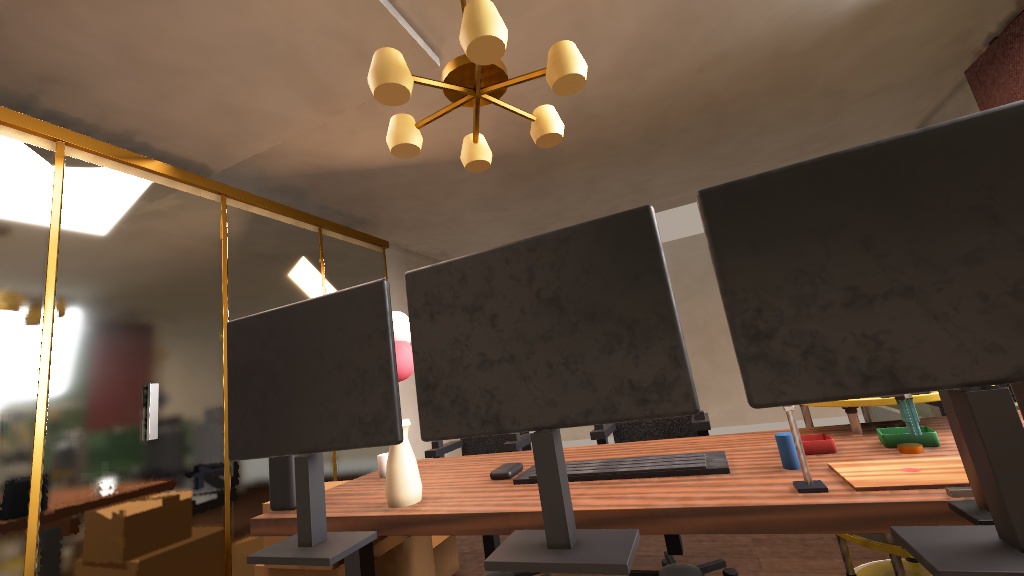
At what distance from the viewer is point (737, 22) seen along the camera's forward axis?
232.5 cm

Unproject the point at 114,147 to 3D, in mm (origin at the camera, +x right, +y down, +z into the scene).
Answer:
(-2121, -750, 2274)

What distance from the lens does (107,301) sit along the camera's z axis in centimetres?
211.9

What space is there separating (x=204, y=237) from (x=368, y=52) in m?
1.560

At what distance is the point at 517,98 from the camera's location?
2.680 m

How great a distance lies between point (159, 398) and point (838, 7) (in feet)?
13.784

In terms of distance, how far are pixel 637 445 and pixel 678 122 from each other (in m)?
2.521

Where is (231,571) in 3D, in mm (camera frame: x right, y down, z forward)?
(-1559, 1575, 2367)

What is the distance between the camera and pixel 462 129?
2917 mm

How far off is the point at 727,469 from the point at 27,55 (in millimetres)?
3149

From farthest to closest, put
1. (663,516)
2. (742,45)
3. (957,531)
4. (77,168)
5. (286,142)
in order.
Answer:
(286,142)
(742,45)
(77,168)
(663,516)
(957,531)

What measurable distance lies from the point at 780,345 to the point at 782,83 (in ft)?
9.929

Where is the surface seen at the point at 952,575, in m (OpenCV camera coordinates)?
(0.593, 0.387, 0.574)

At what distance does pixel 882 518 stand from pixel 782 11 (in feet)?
8.283

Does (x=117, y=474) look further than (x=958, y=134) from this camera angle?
Yes

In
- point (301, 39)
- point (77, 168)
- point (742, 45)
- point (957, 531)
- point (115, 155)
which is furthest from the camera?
point (742, 45)

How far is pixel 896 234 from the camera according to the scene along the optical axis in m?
0.697

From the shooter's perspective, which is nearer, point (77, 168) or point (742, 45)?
point (77, 168)

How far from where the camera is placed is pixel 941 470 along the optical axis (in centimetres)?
96.5

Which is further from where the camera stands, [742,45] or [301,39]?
[742,45]

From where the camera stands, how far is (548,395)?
2.926 ft

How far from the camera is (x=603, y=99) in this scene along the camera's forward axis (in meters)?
2.824

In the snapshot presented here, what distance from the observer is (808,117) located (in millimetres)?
3473
